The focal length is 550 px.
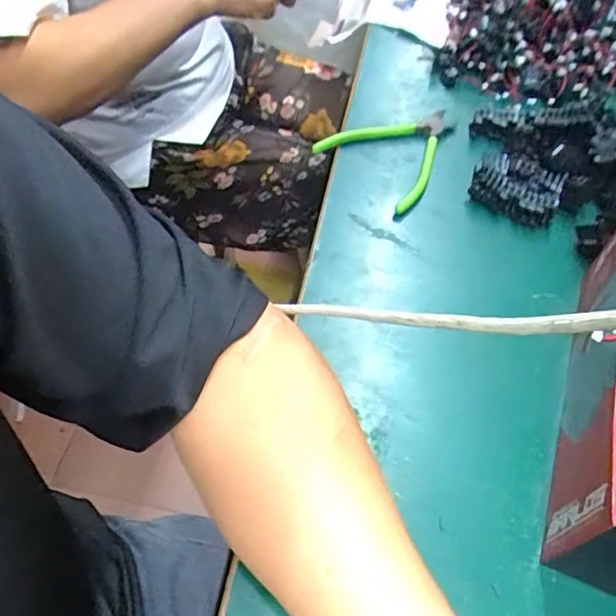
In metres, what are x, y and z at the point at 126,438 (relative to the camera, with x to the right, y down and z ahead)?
(-0.110, 0.080, 0.338)

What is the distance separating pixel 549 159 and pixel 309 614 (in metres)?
0.403

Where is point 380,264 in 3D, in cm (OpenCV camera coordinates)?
(5.9, -3.6, 45.2)

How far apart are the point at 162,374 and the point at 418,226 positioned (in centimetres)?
26.9

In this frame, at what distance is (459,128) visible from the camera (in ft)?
1.775

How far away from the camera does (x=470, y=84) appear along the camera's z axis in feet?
1.886

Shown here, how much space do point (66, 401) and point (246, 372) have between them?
9.6 cm

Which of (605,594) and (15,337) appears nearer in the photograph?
(15,337)

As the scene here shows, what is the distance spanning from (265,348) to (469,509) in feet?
0.533

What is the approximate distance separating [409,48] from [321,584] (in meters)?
0.552

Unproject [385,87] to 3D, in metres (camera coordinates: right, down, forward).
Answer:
(0.082, -0.236, 0.593)

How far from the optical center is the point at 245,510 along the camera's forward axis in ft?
0.948

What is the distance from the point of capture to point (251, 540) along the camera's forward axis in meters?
0.289

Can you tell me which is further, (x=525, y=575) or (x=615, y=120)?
(x=615, y=120)

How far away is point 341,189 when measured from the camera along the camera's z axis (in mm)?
492

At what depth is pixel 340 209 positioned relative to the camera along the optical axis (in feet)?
1.571

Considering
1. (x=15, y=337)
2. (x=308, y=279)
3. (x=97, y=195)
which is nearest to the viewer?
(x=15, y=337)

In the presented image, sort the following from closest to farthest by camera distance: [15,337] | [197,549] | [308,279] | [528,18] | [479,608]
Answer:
1. [15,337]
2. [479,608]
3. [308,279]
4. [197,549]
5. [528,18]

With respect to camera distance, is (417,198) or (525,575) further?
(417,198)

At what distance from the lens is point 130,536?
1.619 ft

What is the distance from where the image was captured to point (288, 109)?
0.793m

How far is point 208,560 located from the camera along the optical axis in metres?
0.493

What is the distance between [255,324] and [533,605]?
22.5cm
